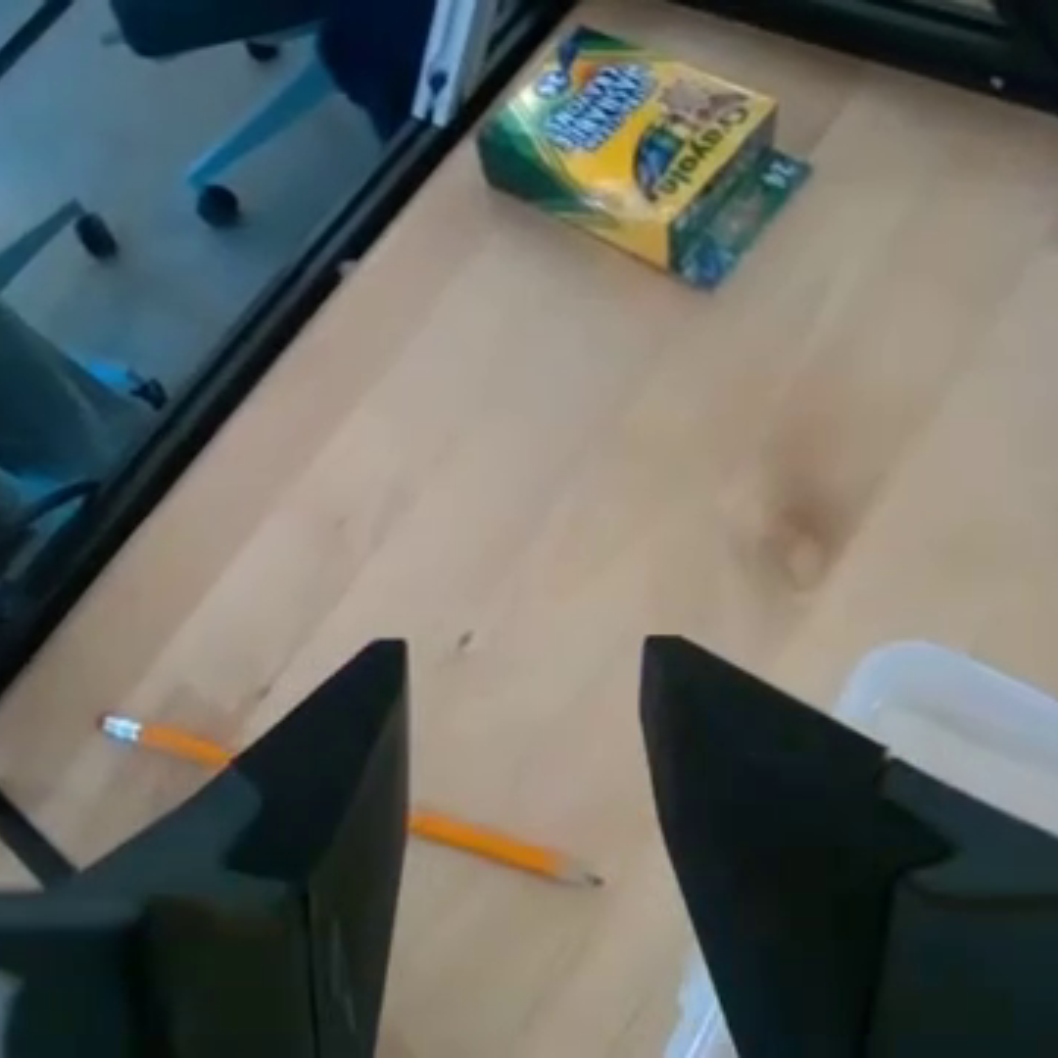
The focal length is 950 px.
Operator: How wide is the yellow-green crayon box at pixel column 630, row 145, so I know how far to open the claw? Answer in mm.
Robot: Just about 79 millimetres.
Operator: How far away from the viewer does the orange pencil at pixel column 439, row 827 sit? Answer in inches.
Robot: It's roughly 12.2 inches from the lens.
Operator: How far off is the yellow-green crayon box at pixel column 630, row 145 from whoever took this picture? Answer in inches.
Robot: Its depth is about 14.6 inches.
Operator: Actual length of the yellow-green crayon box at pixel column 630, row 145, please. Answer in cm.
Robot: Maybe 11.5 centimetres.
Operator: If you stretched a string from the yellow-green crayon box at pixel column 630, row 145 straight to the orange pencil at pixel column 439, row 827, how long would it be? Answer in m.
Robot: Approximately 0.267 metres.
